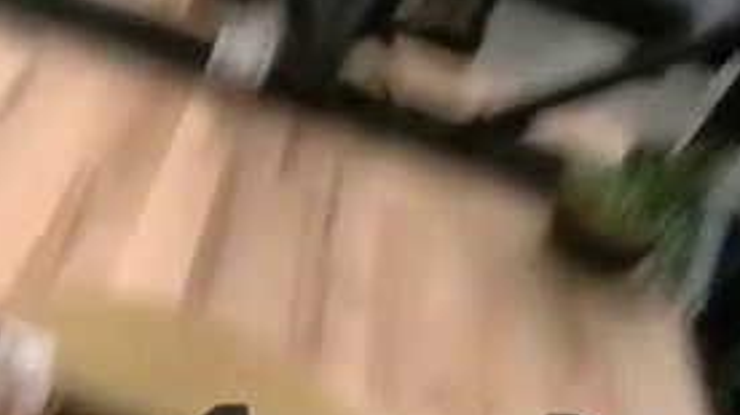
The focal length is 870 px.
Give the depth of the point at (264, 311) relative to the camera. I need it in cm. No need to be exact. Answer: 78 centimetres
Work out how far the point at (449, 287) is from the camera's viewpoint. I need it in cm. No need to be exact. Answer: 91 centimetres
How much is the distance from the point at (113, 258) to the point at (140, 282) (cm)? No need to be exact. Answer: 4 centimetres
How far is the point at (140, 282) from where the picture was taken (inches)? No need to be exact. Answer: 30 inches
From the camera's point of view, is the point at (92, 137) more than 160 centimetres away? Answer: No
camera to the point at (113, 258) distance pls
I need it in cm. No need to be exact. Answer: 77 centimetres
